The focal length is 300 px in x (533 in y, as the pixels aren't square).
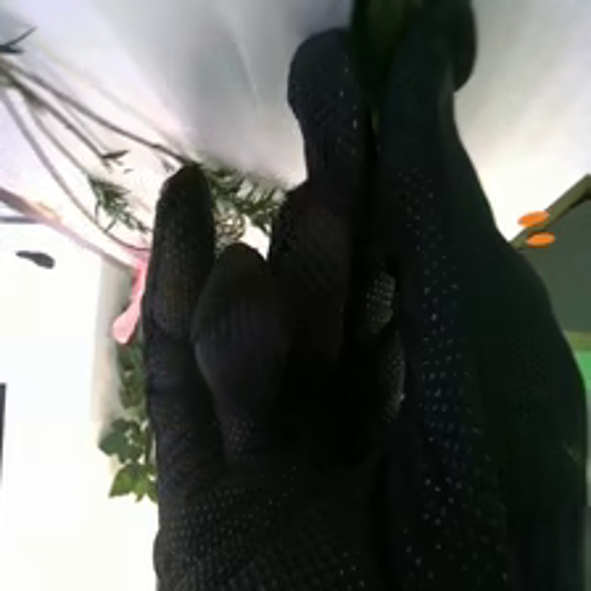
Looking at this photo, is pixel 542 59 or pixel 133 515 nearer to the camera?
pixel 542 59

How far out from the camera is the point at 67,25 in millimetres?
90

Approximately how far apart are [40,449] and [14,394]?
0.31m

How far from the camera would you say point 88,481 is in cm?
259.1

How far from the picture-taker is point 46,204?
18.9 cm

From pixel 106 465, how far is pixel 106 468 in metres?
0.01

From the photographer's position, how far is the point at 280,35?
0.09 metres

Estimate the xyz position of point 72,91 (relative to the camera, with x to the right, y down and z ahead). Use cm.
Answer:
(-8.4, -4.2, 11.0)

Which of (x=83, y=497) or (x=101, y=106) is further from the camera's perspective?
(x=83, y=497)

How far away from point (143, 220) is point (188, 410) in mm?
125

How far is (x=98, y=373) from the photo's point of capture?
2.62m

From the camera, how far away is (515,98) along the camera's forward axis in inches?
3.96

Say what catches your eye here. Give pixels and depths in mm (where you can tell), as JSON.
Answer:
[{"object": "pink petal", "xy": [130, 315]}, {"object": "dark green sprig", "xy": [383, 32], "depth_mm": 83}]

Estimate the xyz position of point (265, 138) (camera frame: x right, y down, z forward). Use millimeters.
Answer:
(-14, -36, 123)

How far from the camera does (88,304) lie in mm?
2565

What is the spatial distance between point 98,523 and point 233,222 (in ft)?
10.69

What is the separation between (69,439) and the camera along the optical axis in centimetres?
251.3

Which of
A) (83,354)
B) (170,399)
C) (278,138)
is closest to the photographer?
(170,399)
